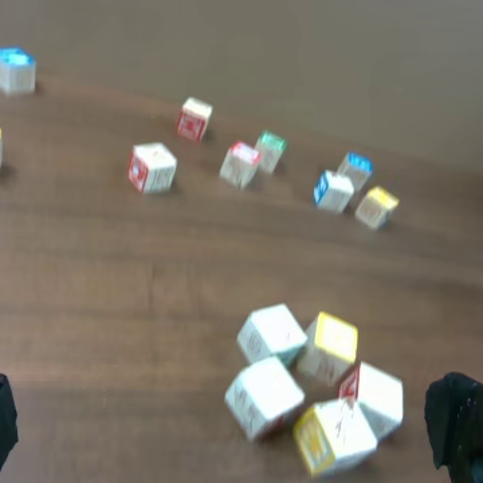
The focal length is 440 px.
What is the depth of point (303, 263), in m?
0.401
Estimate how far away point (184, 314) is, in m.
0.310
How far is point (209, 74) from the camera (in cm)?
53.0
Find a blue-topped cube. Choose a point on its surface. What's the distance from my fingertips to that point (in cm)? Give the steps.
Where the fingertips would meet: pixel (225, 396), depth ≈ 9.5 cm
Blue-topped cube: pixel (15, 66), depth ≈ 42.7 cm
Ahead = object depth - fingertip depth = 42.7 - 9.5 = 33.2 cm
Right of the fingertips ≈ -21.1 cm
Down from the fingertips ≈ -20.8 cm
Distance = √(ahead² + right² + down²) = √(33.2² + (-21.1)² + (-20.8)²) = 44.5 cm
